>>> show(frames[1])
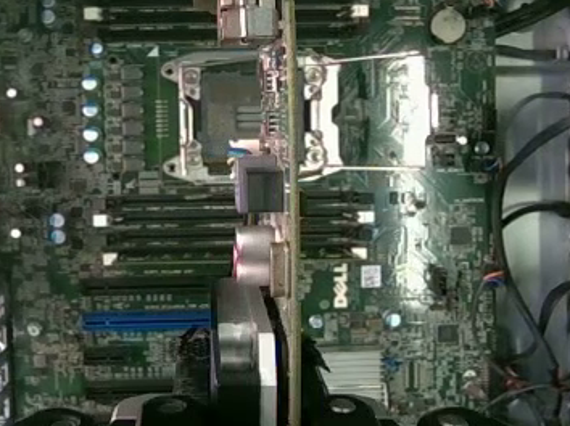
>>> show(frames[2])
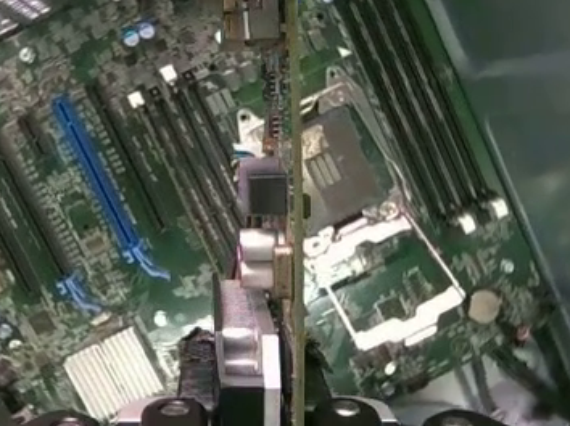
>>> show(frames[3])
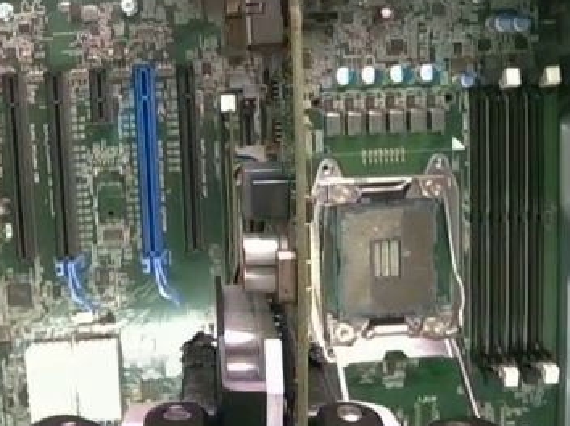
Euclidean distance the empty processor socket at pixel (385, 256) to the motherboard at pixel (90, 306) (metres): 0.148
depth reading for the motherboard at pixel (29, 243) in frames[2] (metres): 0.343
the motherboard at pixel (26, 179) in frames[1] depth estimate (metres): 0.347
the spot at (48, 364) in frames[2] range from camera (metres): 0.356
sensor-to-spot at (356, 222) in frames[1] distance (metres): 0.368
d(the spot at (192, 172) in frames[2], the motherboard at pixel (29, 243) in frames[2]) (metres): 0.100
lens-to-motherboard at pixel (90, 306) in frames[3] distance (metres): 0.307
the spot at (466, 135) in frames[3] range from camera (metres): 0.325
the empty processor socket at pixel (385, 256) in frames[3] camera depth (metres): 0.327
